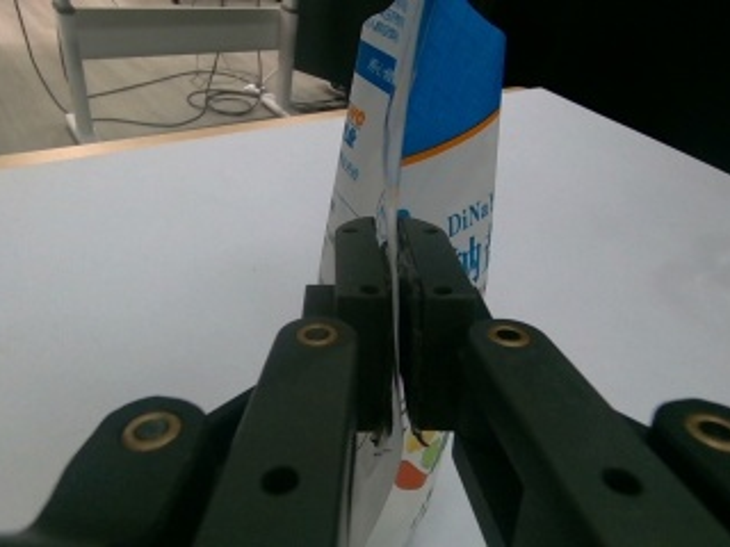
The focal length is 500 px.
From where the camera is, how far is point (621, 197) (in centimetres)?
43.7

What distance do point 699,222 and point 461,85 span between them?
40.8cm

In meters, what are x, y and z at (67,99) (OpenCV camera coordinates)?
(-1.065, -0.624, 1.729)

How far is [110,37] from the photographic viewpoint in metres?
1.39

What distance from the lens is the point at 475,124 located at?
0.12 m

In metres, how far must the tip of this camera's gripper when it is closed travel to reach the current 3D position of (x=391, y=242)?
0.01

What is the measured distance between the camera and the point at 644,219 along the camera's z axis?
412mm

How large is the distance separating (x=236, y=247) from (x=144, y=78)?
2149 mm

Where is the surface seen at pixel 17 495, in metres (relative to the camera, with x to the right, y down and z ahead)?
(-0.117, 0.075, 0.162)

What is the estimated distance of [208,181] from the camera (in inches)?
13.19

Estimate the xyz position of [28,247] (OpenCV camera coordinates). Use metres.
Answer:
(-0.176, -0.014, 0.253)

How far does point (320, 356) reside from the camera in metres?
0.07

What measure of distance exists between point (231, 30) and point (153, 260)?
1.64 metres

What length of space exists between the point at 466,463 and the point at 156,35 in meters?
1.72

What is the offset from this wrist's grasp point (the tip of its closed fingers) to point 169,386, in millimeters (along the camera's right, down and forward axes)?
(-89, 45, 94)

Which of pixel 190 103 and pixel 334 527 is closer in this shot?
pixel 334 527

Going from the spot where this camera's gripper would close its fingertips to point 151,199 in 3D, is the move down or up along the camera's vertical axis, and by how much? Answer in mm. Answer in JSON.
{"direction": "up", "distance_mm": 49}

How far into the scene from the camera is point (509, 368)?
0.223 ft

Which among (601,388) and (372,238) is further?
(601,388)

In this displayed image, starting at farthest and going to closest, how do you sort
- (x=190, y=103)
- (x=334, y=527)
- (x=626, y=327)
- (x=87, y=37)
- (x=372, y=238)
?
(x=190, y=103) → (x=87, y=37) → (x=626, y=327) → (x=372, y=238) → (x=334, y=527)

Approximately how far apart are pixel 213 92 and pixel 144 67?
388mm

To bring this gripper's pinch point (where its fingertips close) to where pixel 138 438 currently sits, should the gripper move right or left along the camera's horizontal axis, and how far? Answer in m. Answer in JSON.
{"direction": "left", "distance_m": 0.033}

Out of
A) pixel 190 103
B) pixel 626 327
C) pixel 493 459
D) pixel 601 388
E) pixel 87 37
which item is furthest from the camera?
pixel 190 103

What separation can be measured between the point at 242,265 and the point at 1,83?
80.35 inches

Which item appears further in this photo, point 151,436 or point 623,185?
point 623,185

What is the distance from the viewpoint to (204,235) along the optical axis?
0.29m

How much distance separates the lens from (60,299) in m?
0.23
